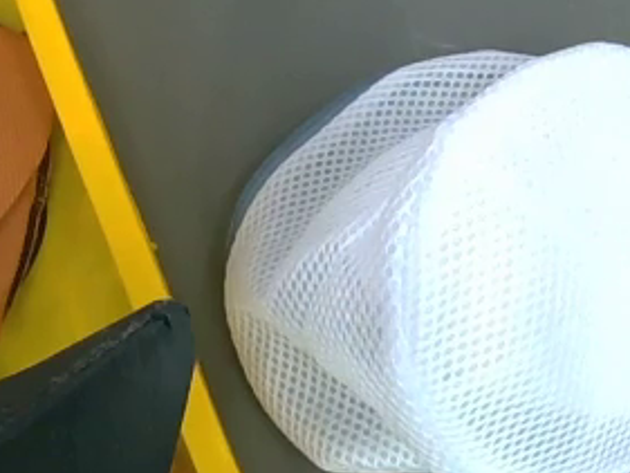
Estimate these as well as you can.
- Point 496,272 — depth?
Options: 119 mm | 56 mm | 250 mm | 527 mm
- 250 mm
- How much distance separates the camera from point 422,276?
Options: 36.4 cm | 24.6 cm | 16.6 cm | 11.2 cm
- 24.6 cm
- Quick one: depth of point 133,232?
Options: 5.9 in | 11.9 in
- 11.9 in
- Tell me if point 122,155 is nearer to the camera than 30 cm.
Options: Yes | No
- No
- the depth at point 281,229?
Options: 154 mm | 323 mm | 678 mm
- 323 mm
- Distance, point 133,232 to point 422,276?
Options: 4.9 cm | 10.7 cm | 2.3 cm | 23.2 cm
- 10.7 cm
